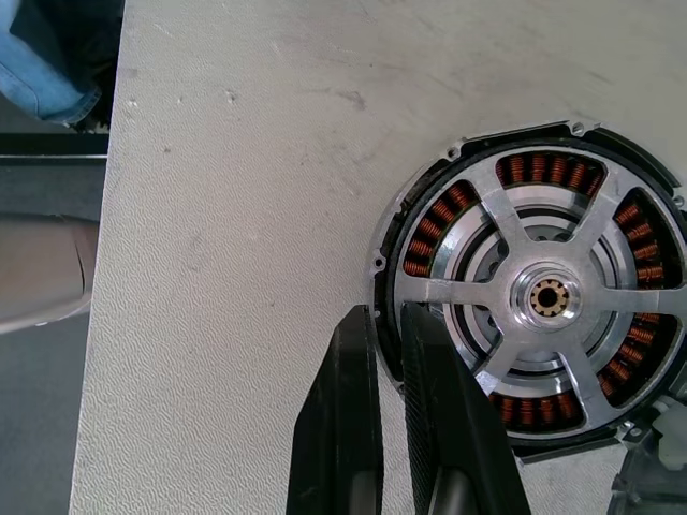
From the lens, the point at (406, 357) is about 8 cm away.
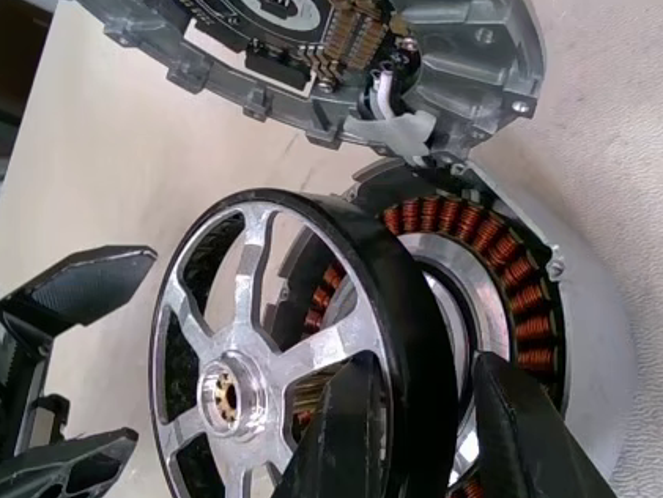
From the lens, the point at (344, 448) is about 7 cm away.
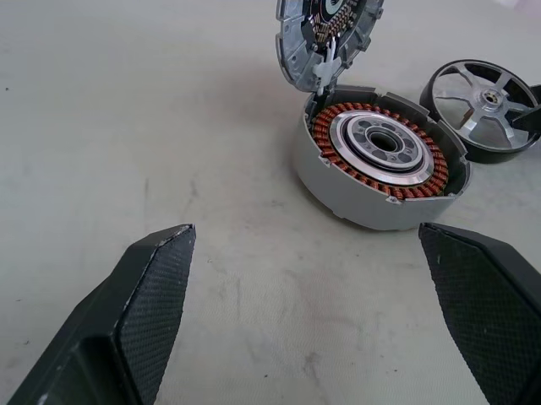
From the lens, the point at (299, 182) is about 14 cm away.
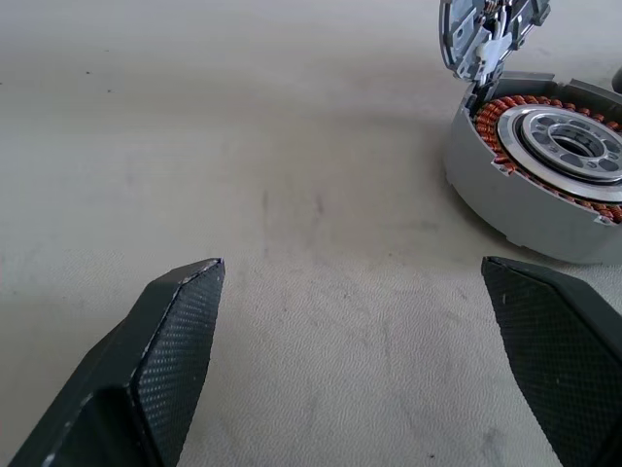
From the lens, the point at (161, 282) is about 7 cm away.
